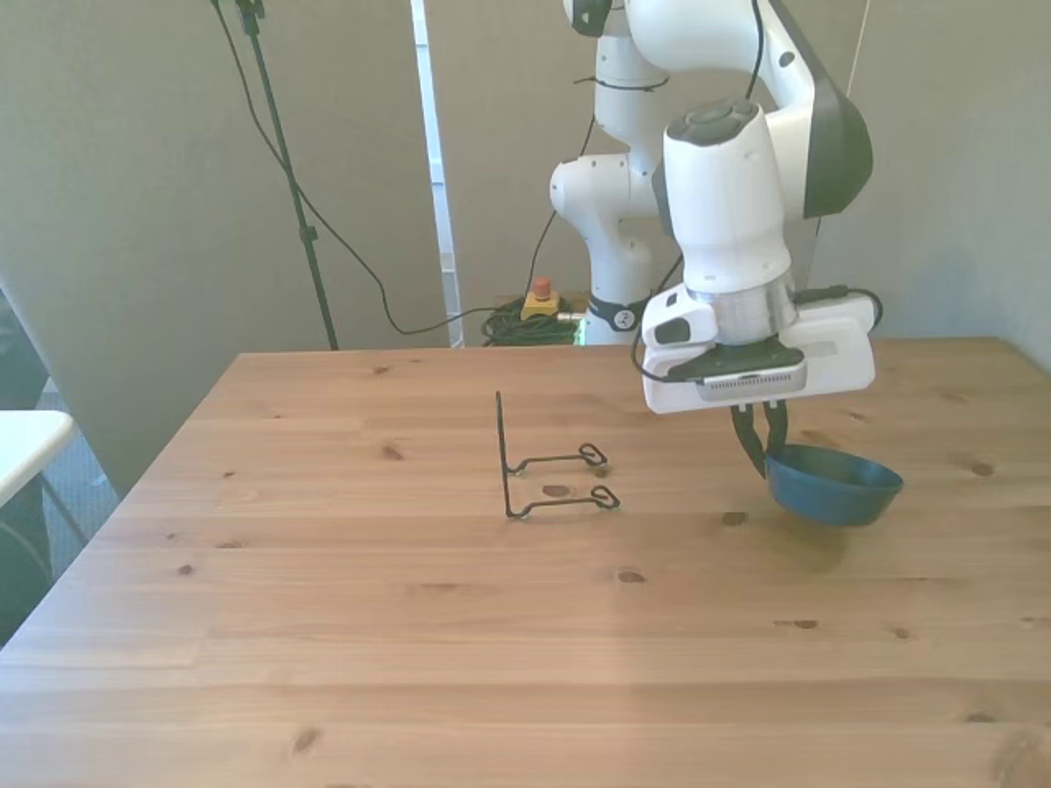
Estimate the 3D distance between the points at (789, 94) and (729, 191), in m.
0.184
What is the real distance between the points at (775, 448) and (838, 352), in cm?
11.7
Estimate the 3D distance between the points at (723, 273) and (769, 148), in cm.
9.5
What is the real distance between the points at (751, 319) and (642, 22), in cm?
35.1
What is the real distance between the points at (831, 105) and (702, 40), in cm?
17.8
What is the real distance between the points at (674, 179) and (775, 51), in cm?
21.3
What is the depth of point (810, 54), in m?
0.571
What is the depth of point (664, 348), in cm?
57.0
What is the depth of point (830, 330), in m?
0.533
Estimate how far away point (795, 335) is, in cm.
54.2
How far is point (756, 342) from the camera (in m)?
0.544
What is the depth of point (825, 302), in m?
0.536
